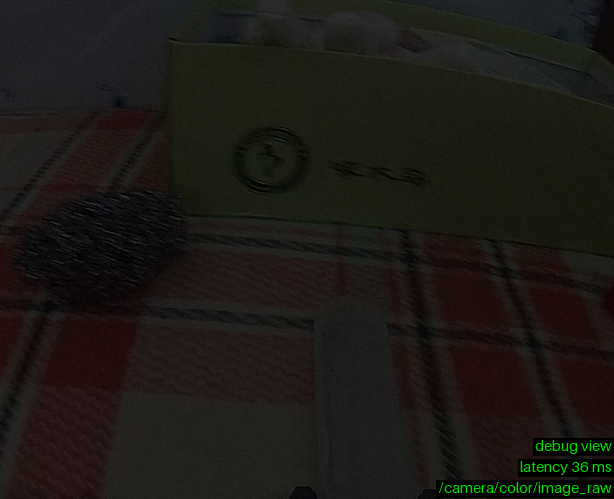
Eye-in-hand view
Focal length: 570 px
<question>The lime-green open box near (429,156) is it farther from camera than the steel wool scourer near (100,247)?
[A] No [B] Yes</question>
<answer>[B] Yes</answer>
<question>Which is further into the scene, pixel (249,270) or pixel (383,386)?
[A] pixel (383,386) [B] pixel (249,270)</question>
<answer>[B] pixel (249,270)</answer>
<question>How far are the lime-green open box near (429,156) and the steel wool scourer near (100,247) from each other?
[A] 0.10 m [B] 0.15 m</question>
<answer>[B] 0.15 m</answer>
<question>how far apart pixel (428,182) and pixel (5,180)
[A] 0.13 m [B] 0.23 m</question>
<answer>[B] 0.23 m</answer>
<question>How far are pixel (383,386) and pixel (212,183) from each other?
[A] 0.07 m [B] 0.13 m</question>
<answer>[B] 0.13 m</answer>
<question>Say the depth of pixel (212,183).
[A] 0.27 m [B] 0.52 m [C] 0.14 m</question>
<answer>[A] 0.27 m</answer>
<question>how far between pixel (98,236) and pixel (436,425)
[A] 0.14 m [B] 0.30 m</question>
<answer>[A] 0.14 m</answer>
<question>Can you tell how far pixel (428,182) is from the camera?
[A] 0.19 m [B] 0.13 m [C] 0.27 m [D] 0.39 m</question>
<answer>[C] 0.27 m</answer>
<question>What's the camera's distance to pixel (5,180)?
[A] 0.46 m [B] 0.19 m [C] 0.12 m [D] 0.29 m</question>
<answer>[D] 0.29 m</answer>
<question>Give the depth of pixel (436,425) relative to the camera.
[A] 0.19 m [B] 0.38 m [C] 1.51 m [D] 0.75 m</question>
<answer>[A] 0.19 m</answer>
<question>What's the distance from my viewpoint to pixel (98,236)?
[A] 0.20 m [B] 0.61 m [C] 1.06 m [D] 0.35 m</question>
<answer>[A] 0.20 m</answer>
